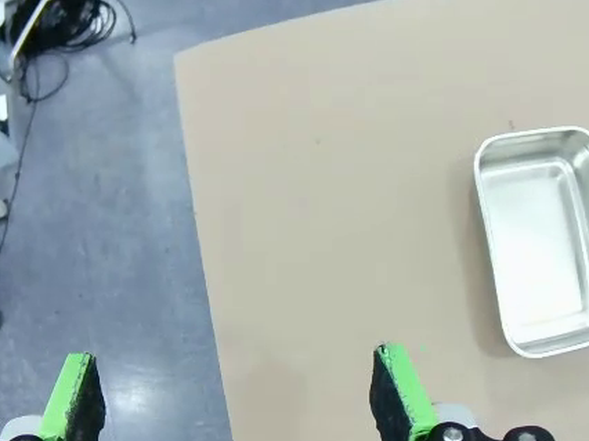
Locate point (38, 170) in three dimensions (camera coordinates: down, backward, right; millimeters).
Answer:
(-171, -1522, -854)

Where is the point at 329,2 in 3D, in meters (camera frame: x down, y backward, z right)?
(-0.702, -1.513, 0.122)

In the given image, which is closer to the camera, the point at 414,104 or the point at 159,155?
the point at 414,104

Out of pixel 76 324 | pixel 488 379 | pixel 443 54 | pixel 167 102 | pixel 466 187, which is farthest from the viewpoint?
pixel 167 102

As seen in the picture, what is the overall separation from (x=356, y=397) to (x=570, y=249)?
9.57 inches

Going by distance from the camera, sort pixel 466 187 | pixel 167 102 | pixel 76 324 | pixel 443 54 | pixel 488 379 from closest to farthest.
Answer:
pixel 488 379 → pixel 466 187 → pixel 443 54 → pixel 76 324 → pixel 167 102

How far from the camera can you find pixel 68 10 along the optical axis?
1562 mm

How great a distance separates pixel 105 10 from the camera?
1617 mm

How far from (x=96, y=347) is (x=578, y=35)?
139.5 cm

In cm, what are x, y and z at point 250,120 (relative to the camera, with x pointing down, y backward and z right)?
(-10.0, -49.4, -4.3)

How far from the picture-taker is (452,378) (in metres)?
0.418

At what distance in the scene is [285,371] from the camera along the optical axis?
43.9 centimetres

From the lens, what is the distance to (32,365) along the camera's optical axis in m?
1.383

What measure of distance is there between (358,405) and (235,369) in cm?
11.7

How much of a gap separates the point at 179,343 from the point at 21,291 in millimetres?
582

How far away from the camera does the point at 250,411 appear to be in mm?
435

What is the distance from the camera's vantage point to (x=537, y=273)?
426 millimetres

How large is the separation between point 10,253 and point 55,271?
208 mm

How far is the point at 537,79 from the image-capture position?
1.523 ft

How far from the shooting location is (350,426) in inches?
16.56

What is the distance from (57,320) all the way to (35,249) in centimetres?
24.7

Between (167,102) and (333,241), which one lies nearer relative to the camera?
(333,241)

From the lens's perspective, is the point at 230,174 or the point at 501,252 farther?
the point at 230,174
